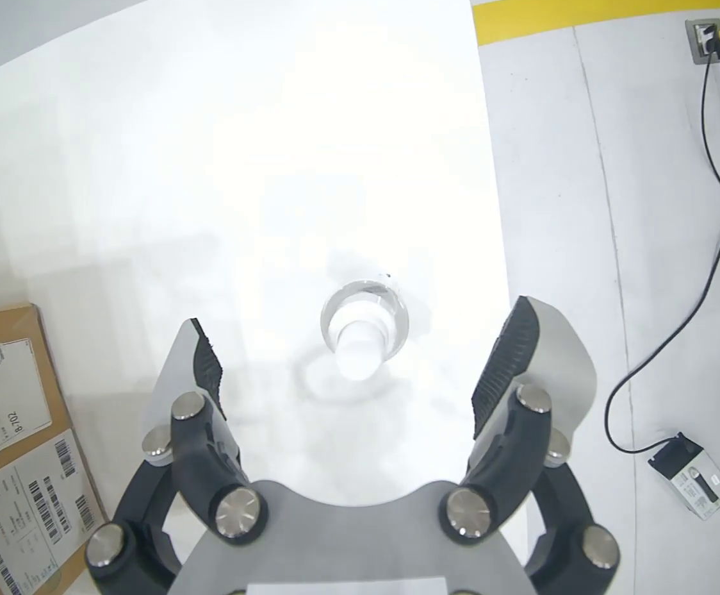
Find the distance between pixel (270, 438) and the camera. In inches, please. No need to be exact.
10 inches
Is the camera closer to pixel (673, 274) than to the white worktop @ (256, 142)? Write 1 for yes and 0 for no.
0
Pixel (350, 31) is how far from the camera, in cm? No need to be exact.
20 centimeters
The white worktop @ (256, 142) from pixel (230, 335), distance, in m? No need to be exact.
0.14 meters
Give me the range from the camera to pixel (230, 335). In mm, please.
239 millimeters
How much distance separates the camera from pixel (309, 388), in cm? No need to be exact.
24 centimeters
